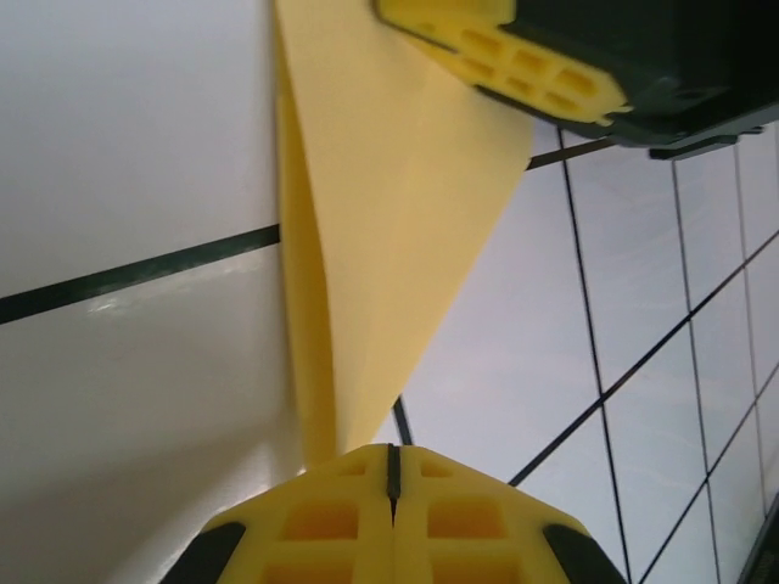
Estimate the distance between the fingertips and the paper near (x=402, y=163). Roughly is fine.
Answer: I'd put it at 8 cm.
